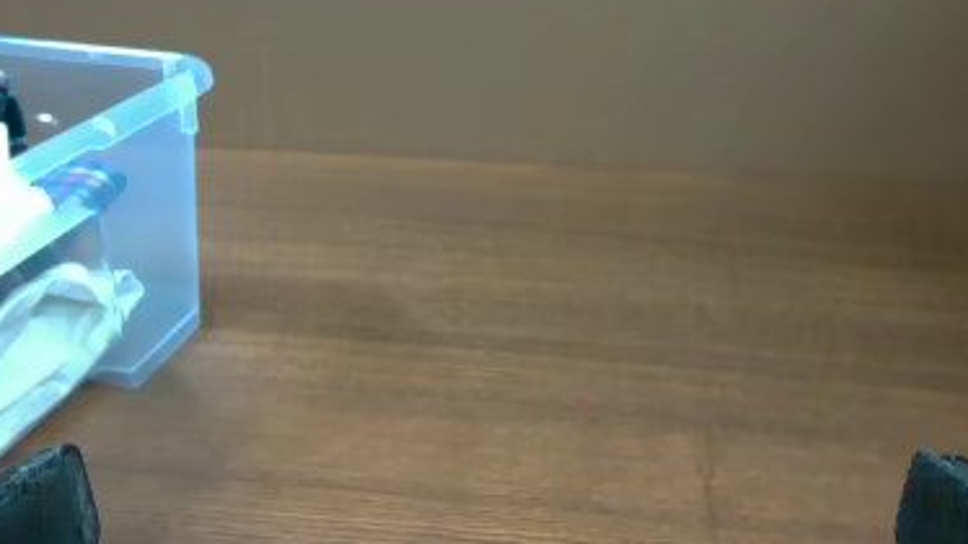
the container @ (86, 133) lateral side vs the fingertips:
left
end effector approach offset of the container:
23.8 centimetres
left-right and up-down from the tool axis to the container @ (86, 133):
17.3 centimetres to the left and 4.9 centimetres down
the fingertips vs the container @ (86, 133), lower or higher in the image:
lower
